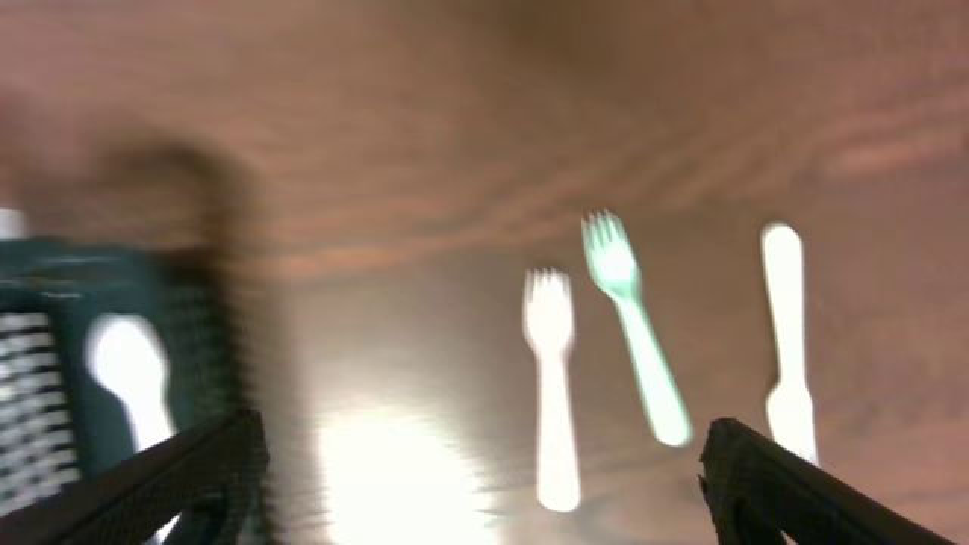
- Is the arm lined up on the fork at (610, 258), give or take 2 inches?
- No
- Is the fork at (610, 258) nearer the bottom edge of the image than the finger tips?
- No
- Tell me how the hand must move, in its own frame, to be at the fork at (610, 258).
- 3.3 inches right; 2.1 inches down; 8.8 inches forward
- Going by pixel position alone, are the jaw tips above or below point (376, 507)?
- Above
